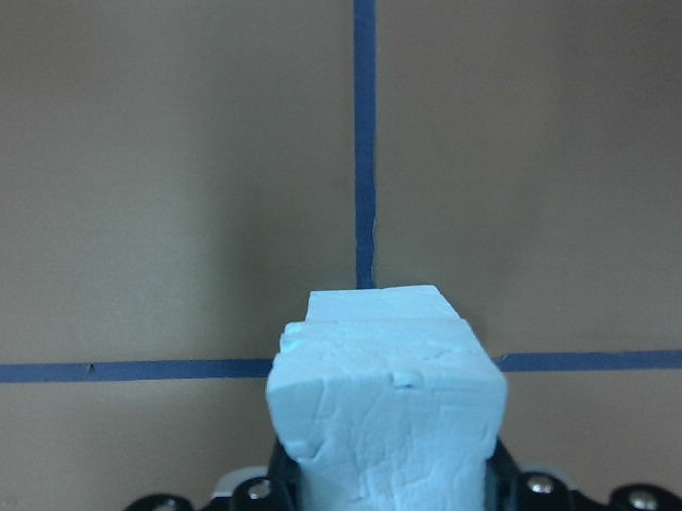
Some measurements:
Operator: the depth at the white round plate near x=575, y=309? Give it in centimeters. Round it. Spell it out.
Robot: not in the image
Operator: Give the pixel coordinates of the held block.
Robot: x=385, y=408
